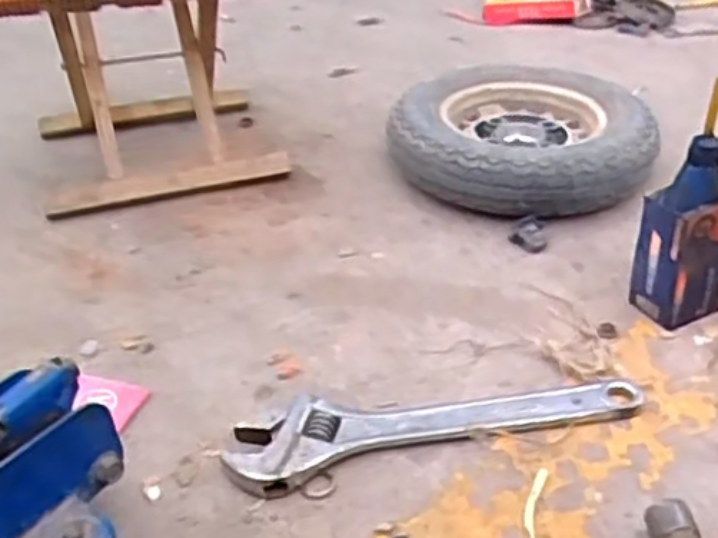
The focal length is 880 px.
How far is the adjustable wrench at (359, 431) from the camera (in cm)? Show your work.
Edge pixels: (226, 471), (630, 381)
Real size across the view ≈ 37.2 cm
Size in the image = √((630 − 226)² + (471 − 381)²) = 414 px
Distance from the camera = focal length × real size ÷ size in the image = 880 × 37.2 ÷ 414 = 79.1 cm
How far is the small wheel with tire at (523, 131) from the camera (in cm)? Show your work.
Edge pixels: (385, 133), (660, 145)
Real size across the view ≈ 35.7 cm
Size in the image = √((660 − 385)² + (145 − 133)²) = 275 px
Distance from the camera = focal length × real size ÷ size in the image = 880 × 35.7 ÷ 275 = 114.2 cm
